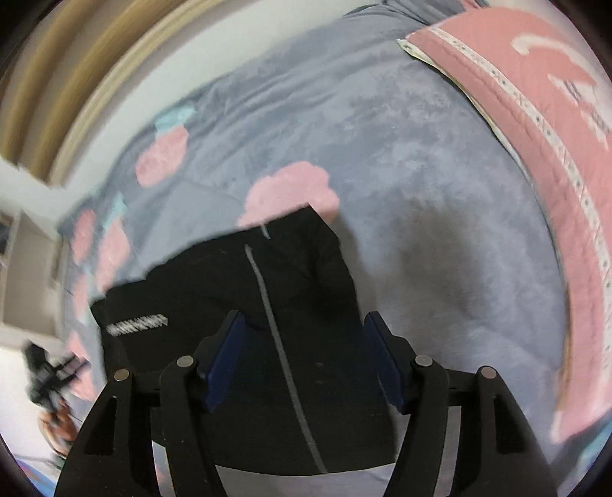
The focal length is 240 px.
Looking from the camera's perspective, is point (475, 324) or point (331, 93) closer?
point (475, 324)

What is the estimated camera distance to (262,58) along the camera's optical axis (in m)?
0.42

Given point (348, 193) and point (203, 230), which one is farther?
point (203, 230)

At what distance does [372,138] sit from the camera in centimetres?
30.7

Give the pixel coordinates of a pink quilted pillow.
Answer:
(555, 153)

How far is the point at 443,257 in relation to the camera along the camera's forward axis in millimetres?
234

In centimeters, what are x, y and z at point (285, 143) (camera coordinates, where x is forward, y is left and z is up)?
(36.8, 3.3, 19.0)

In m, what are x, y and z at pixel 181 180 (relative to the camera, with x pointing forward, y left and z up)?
(0.460, 0.276, 0.170)

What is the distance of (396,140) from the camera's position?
292 millimetres

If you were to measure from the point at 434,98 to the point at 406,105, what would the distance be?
5.5 cm

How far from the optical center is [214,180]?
1.358 ft

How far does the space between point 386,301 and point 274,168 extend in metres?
0.26

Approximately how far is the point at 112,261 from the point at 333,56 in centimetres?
76.9

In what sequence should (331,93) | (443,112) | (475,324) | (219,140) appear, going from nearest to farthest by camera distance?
1. (475,324)
2. (443,112)
3. (331,93)
4. (219,140)

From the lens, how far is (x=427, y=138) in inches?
10.79

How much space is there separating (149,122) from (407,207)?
0.78 m

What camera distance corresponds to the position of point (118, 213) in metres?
0.55

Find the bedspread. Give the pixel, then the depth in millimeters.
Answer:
(421, 191), 263 millimeters

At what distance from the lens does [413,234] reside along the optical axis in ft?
0.84
